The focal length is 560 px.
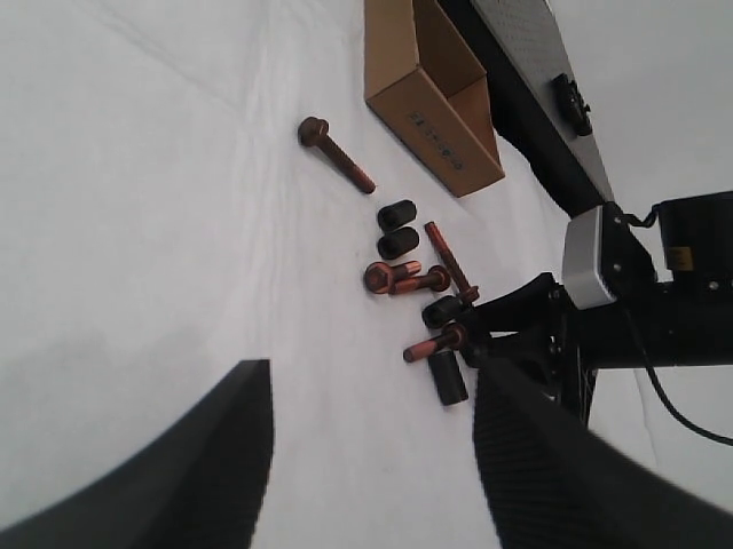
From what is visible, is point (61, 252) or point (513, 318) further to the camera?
point (513, 318)

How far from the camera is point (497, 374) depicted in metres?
0.106

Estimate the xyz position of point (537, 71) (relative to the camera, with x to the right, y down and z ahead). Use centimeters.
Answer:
(24.8, -26.0, 82.7)

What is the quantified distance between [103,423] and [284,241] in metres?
0.137

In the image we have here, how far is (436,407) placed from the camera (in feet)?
1.219

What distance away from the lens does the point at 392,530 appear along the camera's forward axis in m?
0.291

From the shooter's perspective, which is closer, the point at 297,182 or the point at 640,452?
the point at 297,182

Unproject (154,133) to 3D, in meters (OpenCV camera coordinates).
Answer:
(-0.096, -0.053, 0.257)

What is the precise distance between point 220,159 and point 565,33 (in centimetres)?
118.4

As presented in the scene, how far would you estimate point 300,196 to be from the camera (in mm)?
331

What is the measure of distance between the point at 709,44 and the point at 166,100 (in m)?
1.067

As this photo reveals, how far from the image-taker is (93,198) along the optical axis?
219 millimetres

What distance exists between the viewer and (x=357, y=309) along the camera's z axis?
13.27 inches

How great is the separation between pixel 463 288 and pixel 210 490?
39.3cm

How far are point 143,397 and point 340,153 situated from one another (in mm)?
207

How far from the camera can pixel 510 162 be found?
0.740 m

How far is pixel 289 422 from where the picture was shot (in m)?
0.258

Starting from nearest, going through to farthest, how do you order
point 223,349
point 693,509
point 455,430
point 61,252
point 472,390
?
point 693,509 → point 61,252 → point 223,349 → point 455,430 → point 472,390

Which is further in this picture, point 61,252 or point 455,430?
point 455,430

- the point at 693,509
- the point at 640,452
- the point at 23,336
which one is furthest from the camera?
the point at 640,452

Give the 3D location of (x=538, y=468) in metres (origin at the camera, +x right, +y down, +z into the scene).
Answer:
(0.025, 0.032, 0.083)

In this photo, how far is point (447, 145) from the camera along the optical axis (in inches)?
19.05

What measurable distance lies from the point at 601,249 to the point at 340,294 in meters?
0.147
